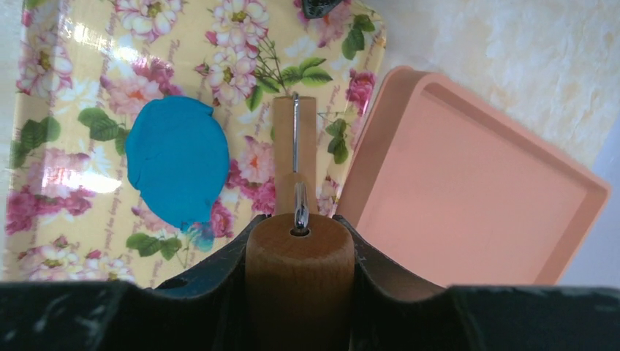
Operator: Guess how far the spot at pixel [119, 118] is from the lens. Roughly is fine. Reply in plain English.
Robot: 20 cm.
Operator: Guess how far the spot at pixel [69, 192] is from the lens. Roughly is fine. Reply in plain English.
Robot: 20 cm.
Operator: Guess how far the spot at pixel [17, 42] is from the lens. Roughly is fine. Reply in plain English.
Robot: 17 cm.
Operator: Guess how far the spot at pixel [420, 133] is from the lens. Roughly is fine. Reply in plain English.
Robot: 29 cm.
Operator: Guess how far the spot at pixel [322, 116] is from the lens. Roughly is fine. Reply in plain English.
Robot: 25 cm.
